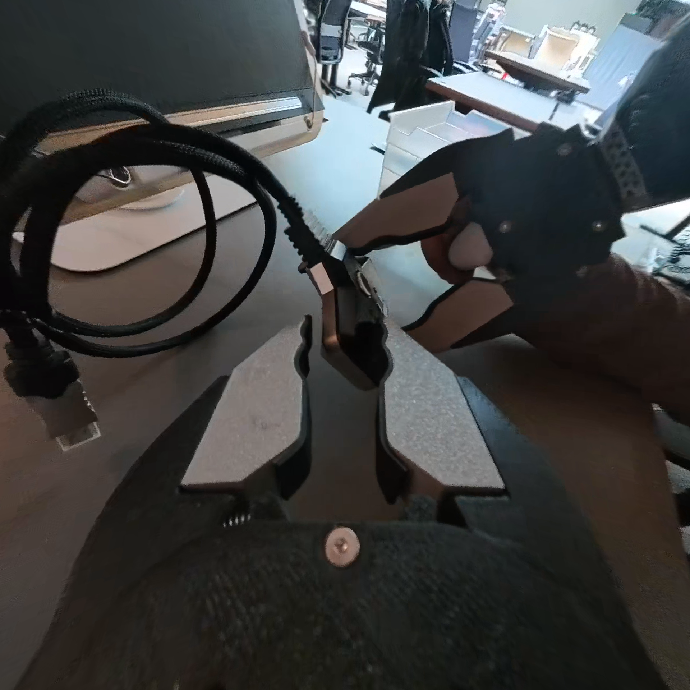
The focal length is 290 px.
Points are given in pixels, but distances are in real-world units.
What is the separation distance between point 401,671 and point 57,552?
17.1 cm

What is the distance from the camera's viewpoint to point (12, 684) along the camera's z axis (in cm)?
10.6

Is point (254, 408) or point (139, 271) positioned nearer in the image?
point (254, 408)

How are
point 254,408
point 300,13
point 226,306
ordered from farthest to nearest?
point 300,13
point 226,306
point 254,408

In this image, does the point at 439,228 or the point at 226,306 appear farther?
the point at 226,306

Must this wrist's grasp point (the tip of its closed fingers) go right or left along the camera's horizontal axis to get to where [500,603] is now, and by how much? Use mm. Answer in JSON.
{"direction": "right", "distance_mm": 24}

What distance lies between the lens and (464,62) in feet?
8.328

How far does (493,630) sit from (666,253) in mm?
3932

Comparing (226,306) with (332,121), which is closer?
(226,306)

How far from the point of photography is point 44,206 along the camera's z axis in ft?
0.273

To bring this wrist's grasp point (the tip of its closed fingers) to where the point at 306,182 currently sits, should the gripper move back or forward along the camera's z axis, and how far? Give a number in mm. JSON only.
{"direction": "forward", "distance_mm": 248}

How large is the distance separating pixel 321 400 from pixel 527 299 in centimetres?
13.9

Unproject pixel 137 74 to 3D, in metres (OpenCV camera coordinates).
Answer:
(-0.116, -0.151, 0.162)

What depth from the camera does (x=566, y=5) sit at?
465.3 cm

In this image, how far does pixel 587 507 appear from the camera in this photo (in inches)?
7.63

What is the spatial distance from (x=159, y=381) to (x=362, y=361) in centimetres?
13.8

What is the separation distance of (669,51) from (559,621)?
0.411 feet

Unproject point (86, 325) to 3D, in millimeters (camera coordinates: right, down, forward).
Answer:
(-116, -9, 130)

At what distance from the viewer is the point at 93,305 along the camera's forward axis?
0.209m

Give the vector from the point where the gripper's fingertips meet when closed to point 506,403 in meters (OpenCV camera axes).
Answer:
(0.132, 0.062, 0.083)

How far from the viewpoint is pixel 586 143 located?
139mm

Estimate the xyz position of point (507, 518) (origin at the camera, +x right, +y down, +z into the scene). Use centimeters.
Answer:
(3.2, 3.4, 5.8)

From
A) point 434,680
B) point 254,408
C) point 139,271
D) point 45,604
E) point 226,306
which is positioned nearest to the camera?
point 434,680

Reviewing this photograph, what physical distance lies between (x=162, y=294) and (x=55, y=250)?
0.091 meters

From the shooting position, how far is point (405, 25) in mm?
1527

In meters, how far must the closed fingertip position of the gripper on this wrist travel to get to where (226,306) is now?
0.110

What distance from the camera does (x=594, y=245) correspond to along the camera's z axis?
14.3 centimetres
